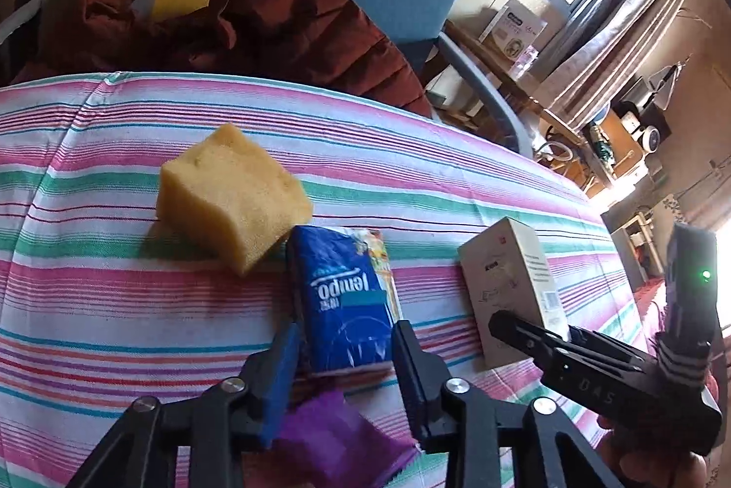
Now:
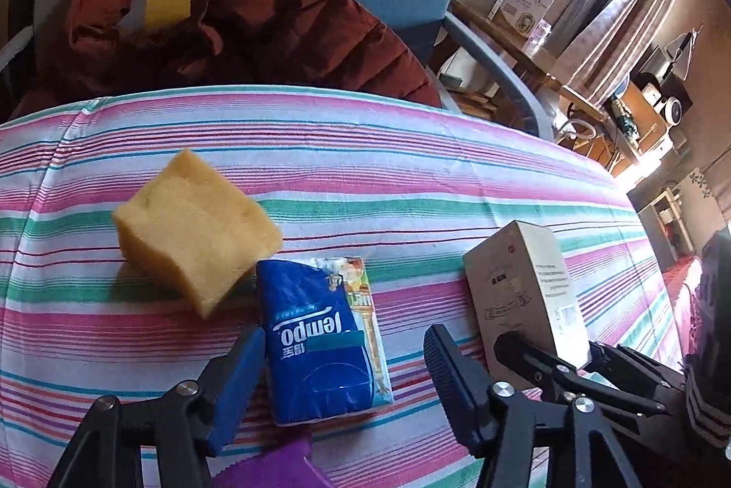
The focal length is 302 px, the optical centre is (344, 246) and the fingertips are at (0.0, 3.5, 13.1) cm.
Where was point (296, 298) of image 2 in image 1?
[330, 259]
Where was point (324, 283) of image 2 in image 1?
[352, 248]
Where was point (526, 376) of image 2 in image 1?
[518, 346]
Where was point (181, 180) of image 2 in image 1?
[226, 148]
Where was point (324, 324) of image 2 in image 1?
[354, 283]
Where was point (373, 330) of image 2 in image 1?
[393, 292]
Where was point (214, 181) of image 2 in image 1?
[257, 153]
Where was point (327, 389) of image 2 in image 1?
[359, 340]
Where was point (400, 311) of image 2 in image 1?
[406, 286]
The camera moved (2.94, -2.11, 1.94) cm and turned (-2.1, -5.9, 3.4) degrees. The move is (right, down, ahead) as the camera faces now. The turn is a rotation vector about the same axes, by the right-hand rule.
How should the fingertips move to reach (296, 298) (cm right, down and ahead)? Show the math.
Match in image 1: (330, 259)
Lens distortion: small
With the camera's turn undone = (330, 259) rotated by (2.1, 5.9, -3.4) degrees = (362, 248)
Shift in x = 362 - 296 = 66 px
Pixels from centre = 362 - 344 = 18 px
Depth = (focal length * move right - pixels from centre * move ahead) / shift = (302 * 2.94 - 18 * 1.94) / 66 = (887.88 - 34.92) / 66 = 852.96 / 66 = 12.9 cm
Right of the camera = (x - centre x) * depth / focal length = (296 - 344) * 12.9 / 302 = -2.1 cm
Down from the camera = (y - centre y) * depth / focal length = (298 - 246) * 12.9 / 302 = 2.2 cm
Offset = (right, down, depth) - fingertips = (-2.1, 2.2, 12.9) - (0.0, 3.5, 13.1) = (-2.1, -1.3, -0.2) cm
Would the fingertips close on that exact spot? maybe
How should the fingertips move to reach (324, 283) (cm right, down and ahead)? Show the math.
Match in image 1: (352, 248)
Lens distortion: small
With the camera's turn undone = (352, 248) rotated by (2.1, 5.9, -3.4) degrees = (383, 235)
Shift in x = 383 - 324 = 59 px
Pixels from centre = 383 - 344 = 39 px
Depth = (focal length * move right - pixels from centre * move ahead) / shift = (302 * 2.94 - 39 * 1.94) / 59 = (887.88 - 75.66) / 59 = 812.22 / 59 = 13.8 cm
Right of the camera = (x - centre x) * depth / focal length = (324 - 344) * 13.8 / 302 = -0.9 cm
Down from the camera = (y - centre y) * depth / focal length = (283 - 246) * 13.8 / 302 = 1.7 cm
Offset = (right, down, depth) - fingertips = (-0.9, 1.7, 13.8) - (0.0, 3.5, 13.1) = (-0.9, -1.8, 0.7) cm
Would the fingertips close on that exact spot? maybe
